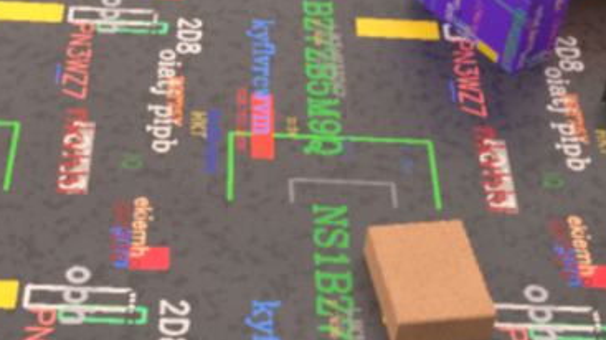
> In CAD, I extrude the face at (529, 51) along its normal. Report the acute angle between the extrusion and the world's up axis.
90 degrees
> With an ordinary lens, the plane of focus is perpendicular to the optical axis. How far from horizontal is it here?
47 degrees
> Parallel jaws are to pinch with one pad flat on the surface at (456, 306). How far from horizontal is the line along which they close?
90 degrees
